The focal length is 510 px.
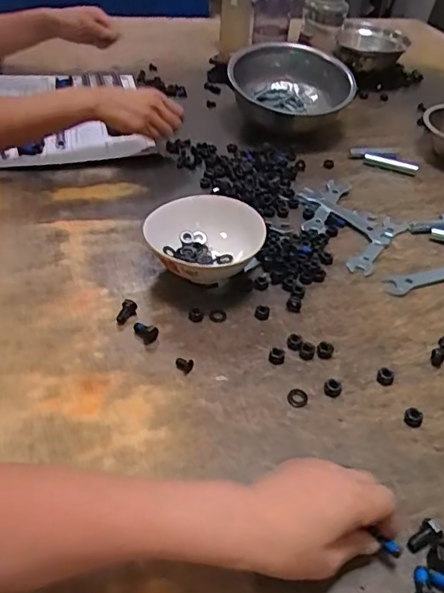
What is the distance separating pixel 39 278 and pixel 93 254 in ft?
0.236

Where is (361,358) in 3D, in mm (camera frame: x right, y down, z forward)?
(148, 66, 548)

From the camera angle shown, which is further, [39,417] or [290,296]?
[290,296]

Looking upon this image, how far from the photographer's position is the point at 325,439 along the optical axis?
1.542ft

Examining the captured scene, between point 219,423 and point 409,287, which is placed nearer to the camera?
point 219,423

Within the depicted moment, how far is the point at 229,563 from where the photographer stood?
32.1cm

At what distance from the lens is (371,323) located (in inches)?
23.30

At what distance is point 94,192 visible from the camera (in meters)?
0.761

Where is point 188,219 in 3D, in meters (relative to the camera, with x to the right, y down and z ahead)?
(-0.042, -0.097, 0.644)

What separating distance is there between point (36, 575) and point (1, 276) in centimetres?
39.0

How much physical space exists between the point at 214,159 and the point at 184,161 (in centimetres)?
5.2

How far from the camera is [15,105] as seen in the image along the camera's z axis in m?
0.697

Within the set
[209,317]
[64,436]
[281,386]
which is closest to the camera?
[64,436]

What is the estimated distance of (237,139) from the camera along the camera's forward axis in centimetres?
92.9

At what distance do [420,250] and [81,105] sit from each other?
0.515 metres

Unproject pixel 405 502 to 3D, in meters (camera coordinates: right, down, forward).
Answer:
(0.152, 0.171, 0.427)

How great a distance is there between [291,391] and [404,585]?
0.603 feet

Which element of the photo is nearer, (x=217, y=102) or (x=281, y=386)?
(x=281, y=386)

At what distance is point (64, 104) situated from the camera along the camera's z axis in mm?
712

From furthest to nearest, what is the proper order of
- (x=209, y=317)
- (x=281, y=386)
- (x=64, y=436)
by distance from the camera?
(x=209, y=317), (x=281, y=386), (x=64, y=436)

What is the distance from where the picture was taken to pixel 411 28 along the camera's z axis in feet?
5.152

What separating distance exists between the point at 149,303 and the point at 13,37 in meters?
0.895

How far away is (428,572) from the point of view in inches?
15.14
